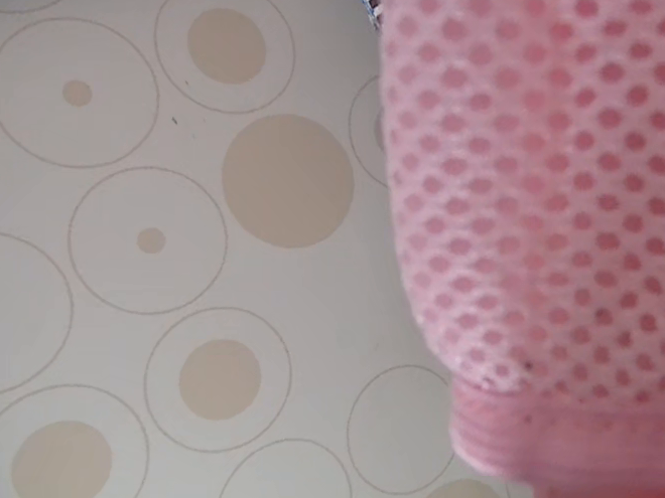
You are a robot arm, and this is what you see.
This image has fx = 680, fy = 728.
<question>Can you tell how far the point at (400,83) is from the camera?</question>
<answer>7.3 centimetres</answer>
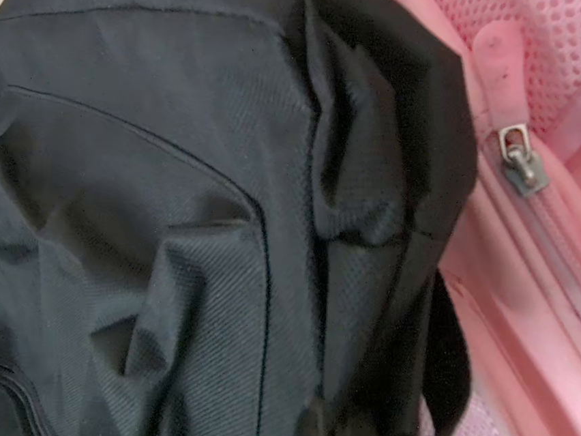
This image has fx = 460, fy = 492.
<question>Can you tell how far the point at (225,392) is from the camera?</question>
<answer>12.6 centimetres</answer>
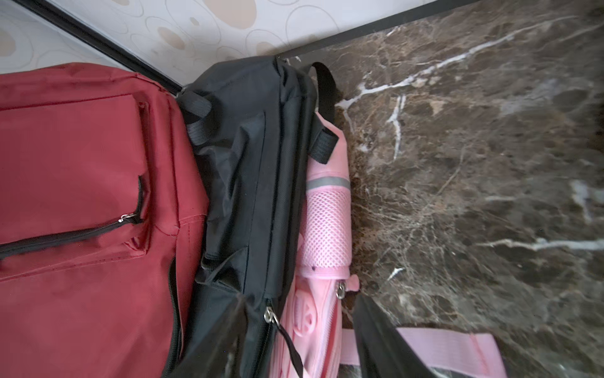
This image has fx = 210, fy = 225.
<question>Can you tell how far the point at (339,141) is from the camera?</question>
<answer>22.4 centimetres</answer>
